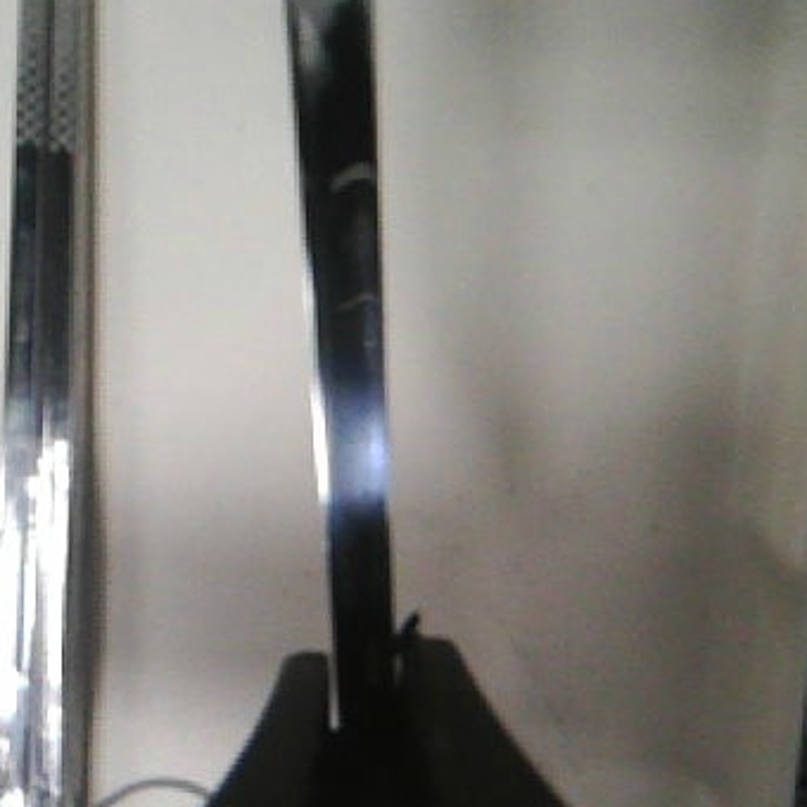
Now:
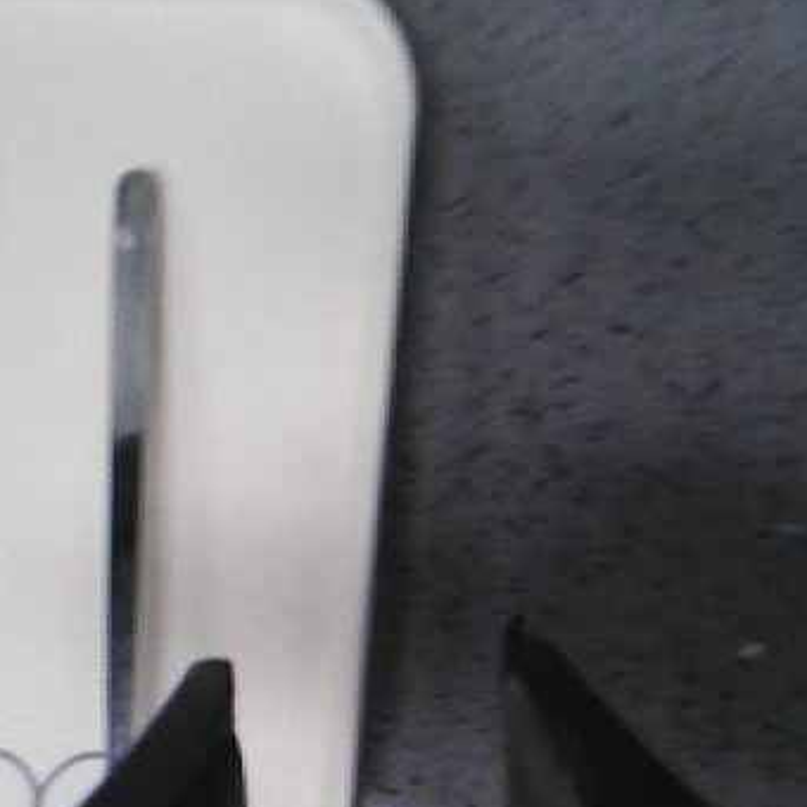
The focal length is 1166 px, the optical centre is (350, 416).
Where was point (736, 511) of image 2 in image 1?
out of view
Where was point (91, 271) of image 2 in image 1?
hidden
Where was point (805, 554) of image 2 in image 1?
out of view
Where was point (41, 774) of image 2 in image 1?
out of view
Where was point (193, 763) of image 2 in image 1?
on the gripper
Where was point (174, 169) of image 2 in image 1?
out of view
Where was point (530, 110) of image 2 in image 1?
out of view
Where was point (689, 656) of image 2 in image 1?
out of view
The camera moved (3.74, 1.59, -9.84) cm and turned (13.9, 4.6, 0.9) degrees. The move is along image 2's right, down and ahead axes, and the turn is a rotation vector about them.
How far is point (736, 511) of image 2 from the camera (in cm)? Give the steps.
Same point in image 1: out of view, so can't triangulate
Estimated depth ≈ 22.8 cm
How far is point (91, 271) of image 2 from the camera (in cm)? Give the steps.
Same point in image 1: hidden, so can't triangulate
Estimated depth ≈ 24.0 cm
